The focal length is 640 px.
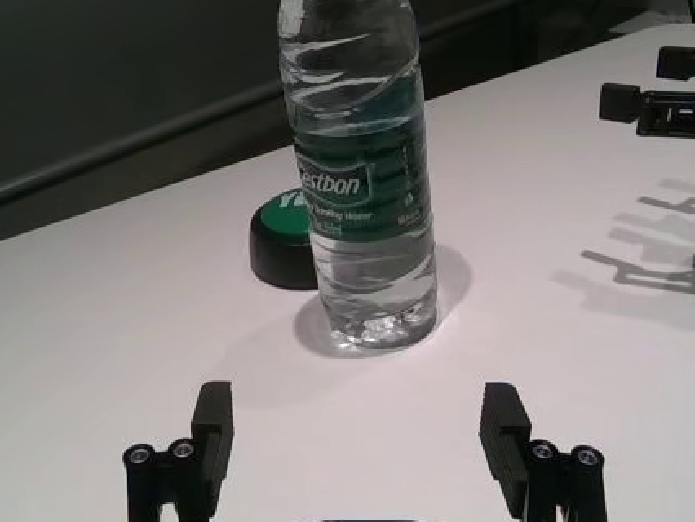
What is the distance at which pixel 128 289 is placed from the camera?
409 mm

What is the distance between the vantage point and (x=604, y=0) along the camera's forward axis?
119.2 centimetres

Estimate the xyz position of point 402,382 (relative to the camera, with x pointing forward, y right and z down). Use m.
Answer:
(0.310, 0.026, 0.058)

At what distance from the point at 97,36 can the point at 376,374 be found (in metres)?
0.58

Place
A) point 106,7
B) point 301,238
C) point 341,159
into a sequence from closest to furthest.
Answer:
point 341,159, point 301,238, point 106,7

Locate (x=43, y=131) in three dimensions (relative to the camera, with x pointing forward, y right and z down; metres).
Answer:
(0.706, -0.346, -0.148)

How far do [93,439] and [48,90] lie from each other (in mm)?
522

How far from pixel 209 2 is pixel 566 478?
0.77 metres

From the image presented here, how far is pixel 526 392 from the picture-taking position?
29.5cm

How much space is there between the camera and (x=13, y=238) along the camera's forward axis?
487 mm

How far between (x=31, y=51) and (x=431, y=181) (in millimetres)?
470

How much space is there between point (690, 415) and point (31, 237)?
17.72 inches

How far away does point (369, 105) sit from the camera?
25.5 centimetres

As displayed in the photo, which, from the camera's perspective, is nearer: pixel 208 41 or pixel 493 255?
pixel 493 255

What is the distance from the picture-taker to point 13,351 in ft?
1.20

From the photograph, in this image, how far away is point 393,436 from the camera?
282mm

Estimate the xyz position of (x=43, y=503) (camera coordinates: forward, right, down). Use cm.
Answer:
(27.3, -13.0, 10.4)

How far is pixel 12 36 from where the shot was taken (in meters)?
0.64

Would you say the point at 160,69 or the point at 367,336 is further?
the point at 160,69

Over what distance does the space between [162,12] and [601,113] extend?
1.923 ft

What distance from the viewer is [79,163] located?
75.2cm

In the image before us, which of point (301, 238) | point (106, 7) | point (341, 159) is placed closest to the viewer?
point (341, 159)

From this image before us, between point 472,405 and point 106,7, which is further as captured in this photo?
point 106,7
